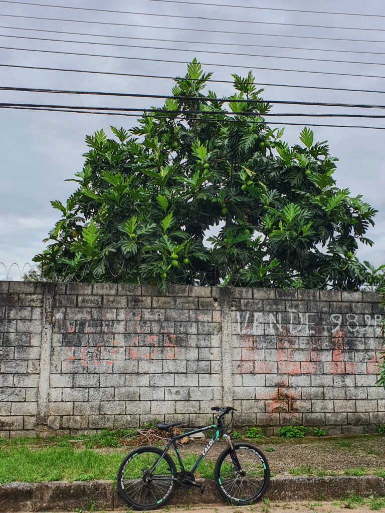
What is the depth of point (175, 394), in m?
7.551
